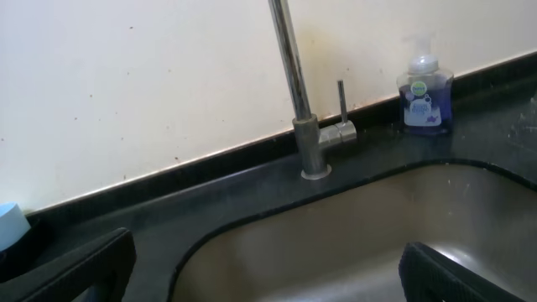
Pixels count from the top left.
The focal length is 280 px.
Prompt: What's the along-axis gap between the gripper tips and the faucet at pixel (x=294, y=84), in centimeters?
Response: Around 30 cm forward.

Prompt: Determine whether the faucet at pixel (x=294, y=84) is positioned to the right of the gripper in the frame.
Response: yes

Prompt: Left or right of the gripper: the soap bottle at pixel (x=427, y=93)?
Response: From what I can see, right.

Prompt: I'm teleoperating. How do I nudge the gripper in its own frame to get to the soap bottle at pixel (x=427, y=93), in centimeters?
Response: Move 23 cm right, 4 cm down and 34 cm forward.

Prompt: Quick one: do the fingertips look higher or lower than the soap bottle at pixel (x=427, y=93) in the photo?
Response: In the photo, the fingertips appear lower than the soap bottle at pixel (x=427, y=93).

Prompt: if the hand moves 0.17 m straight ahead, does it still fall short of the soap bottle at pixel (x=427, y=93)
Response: yes

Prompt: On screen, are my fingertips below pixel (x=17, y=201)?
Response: Yes.

